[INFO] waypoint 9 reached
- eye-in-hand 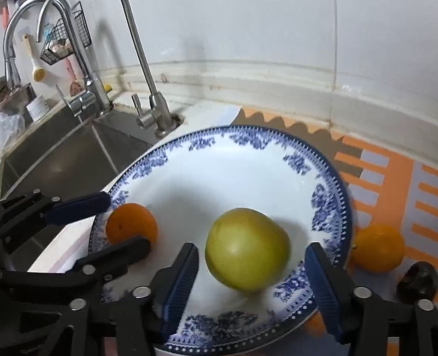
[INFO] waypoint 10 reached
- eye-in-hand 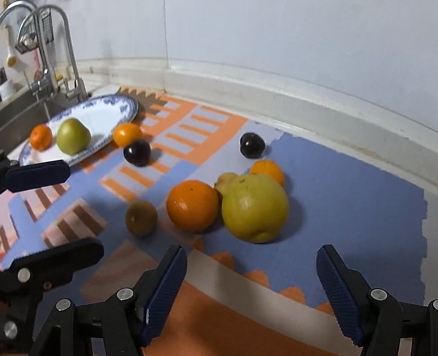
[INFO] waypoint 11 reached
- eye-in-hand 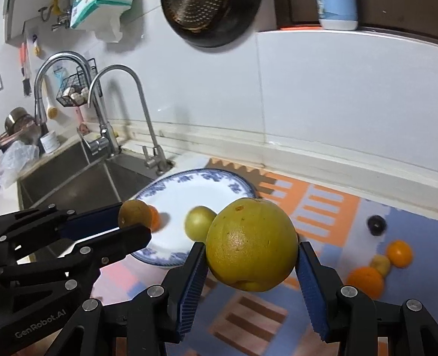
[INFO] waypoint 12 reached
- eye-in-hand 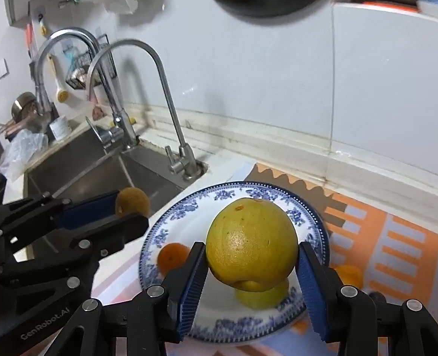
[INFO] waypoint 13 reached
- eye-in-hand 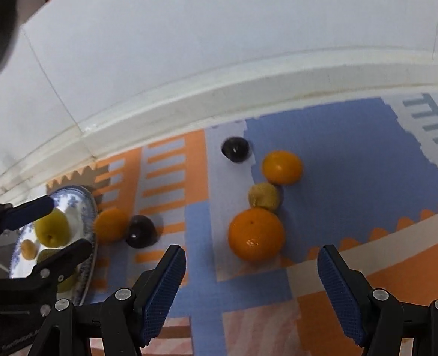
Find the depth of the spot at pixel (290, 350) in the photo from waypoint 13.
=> 117 millimeters.
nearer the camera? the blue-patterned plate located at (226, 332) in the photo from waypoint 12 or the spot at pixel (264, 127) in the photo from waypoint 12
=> The blue-patterned plate located at (226, 332) in the photo from waypoint 12.
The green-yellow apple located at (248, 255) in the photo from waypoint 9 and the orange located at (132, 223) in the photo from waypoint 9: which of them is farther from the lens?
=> The orange.
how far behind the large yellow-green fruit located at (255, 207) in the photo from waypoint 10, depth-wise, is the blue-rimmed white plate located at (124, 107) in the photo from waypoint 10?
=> 196 millimeters.
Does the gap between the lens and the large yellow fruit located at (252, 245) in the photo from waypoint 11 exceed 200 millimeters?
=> No.
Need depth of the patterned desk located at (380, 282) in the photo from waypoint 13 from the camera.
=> 124 millimeters.
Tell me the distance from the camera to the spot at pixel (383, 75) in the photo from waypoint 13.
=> 246 millimeters.
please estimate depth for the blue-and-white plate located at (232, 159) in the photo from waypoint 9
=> 223 millimeters.
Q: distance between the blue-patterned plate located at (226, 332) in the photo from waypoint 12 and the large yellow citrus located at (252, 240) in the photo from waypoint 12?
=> 133 millimeters.
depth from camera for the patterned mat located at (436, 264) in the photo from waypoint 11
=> 174 millimeters.
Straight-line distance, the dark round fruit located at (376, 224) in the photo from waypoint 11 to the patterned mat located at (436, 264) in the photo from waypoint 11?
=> 104 millimeters.
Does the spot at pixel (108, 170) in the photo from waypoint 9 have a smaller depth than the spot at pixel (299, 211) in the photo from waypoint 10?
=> No.
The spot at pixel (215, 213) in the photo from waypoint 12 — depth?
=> 306 millimeters.
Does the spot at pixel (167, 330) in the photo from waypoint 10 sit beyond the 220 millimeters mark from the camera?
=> No.
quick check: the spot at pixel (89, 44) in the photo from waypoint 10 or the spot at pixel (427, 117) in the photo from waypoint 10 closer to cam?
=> The spot at pixel (427, 117) in the photo from waypoint 10.
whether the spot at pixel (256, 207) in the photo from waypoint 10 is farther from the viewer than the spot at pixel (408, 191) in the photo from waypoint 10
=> No.
